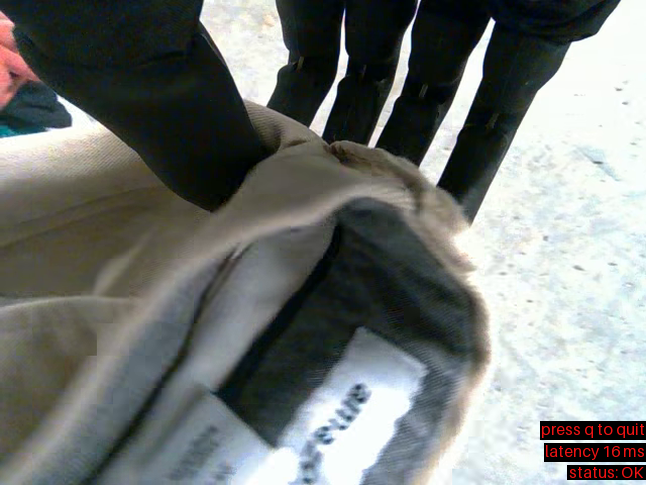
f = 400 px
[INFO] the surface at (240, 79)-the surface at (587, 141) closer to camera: the surface at (587, 141)
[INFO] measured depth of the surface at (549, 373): 55.2 centimetres
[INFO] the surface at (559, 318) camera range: 55.0 centimetres
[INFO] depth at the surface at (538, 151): 56.6 centimetres
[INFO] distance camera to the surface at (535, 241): 56.4 centimetres
